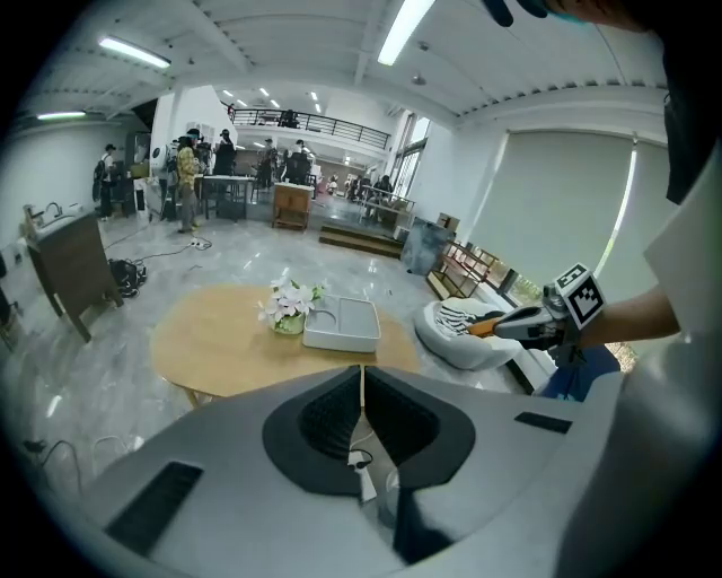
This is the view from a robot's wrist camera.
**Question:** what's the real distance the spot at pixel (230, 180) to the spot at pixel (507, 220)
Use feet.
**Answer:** 14.1

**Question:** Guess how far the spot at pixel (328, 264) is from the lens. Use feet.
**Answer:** 7.1

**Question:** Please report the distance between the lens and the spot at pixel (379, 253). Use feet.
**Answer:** 9.9

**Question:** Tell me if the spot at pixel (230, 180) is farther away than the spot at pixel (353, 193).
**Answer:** no

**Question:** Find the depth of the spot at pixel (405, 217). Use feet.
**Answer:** 12.5

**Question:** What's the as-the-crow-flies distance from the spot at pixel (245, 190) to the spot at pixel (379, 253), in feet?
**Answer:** 9.1

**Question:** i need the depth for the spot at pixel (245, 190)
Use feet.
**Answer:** 8.4

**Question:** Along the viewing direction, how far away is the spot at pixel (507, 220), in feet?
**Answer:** 5.7

